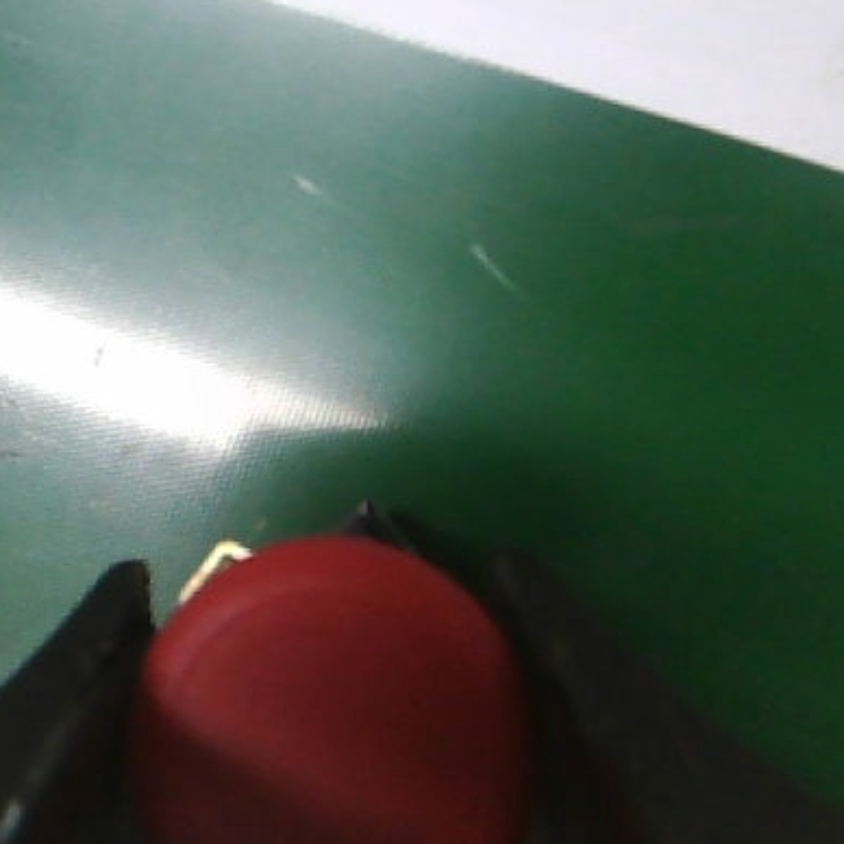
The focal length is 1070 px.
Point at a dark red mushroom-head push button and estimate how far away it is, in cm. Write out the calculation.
Location: (333, 738)
Opposite edges: (133, 715), (527, 715)
Apparent size = 527 - 133 = 394 px
Actual size: about 3.4 cm
Depth = focal length * actual size / apparent size = 1070 * 3.4 / 394 = 9.2 cm
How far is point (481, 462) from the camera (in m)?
0.17
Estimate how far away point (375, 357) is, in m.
0.18
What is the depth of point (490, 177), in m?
0.18
